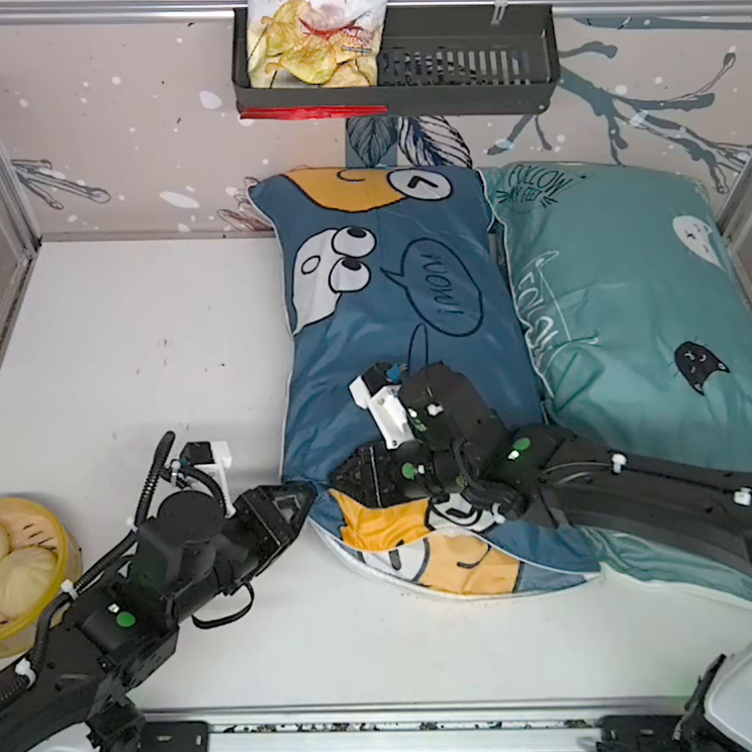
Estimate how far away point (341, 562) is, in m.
0.833
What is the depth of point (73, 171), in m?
1.179
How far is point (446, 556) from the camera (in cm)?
86.1
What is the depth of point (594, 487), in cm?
57.0
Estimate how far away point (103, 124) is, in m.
1.110
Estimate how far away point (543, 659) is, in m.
0.822
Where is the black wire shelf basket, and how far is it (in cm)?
(437, 61), 108.4 cm
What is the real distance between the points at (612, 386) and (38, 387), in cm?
77.9
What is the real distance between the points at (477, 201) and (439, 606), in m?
0.611
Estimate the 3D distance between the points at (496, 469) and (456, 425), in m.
0.051
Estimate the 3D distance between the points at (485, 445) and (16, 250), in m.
0.931
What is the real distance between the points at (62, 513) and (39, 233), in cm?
54.0
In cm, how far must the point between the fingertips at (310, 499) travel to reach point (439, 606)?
20.4
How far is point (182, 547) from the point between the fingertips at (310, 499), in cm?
22.5
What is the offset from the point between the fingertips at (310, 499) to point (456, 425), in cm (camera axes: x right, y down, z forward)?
13.6, -11.0, -15.4
